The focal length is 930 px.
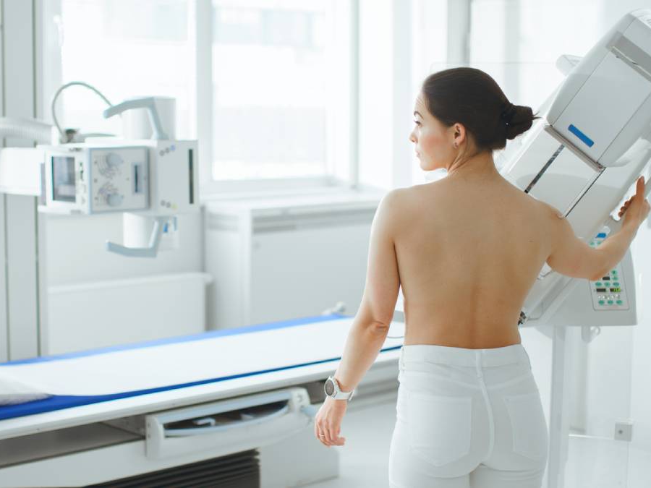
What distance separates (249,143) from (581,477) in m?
2.76

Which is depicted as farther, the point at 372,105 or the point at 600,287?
the point at 372,105

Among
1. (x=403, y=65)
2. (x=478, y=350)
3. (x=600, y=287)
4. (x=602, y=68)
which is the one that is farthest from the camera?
(x=403, y=65)

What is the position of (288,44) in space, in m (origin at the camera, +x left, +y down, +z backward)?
(0.20, -1.10, -5.08)

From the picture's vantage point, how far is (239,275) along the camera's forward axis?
4.47 m

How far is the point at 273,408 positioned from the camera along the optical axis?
9.79 ft

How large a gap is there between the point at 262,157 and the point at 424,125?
3307 mm

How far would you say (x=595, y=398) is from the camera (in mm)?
2800

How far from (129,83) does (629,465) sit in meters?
2.76

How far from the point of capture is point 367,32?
16.9 ft

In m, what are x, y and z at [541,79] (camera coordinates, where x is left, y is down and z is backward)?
(-0.68, -0.52, -2.95)

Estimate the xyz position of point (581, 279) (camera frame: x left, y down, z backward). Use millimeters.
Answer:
(-670, 93, -2447)

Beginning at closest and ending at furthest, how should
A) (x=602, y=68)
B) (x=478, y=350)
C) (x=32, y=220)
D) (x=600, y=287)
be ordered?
(x=478, y=350) → (x=602, y=68) → (x=600, y=287) → (x=32, y=220)

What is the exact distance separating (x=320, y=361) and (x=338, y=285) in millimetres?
1767

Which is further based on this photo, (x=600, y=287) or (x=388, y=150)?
(x=388, y=150)

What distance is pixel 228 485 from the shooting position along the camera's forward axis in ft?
10.1

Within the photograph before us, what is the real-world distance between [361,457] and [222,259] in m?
1.28

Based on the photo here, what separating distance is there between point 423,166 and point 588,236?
744 millimetres

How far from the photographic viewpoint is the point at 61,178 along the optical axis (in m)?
2.58

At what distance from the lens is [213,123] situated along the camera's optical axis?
477cm

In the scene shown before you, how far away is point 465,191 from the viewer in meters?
1.72

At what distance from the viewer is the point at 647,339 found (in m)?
3.88
